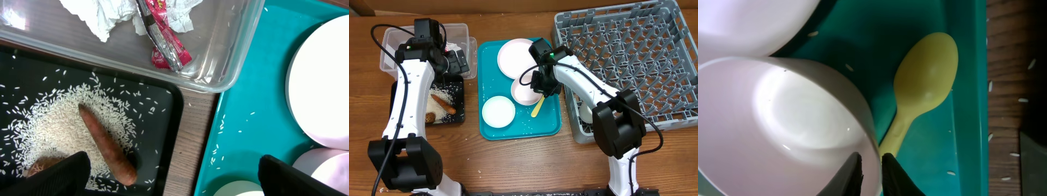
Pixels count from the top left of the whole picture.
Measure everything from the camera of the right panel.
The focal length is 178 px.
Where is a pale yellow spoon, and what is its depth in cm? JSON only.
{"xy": [922, 89], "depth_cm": 10.7}
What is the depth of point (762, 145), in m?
0.130
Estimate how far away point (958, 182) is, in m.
0.145
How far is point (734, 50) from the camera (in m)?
0.117
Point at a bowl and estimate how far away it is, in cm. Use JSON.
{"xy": [779, 120], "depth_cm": 13.2}
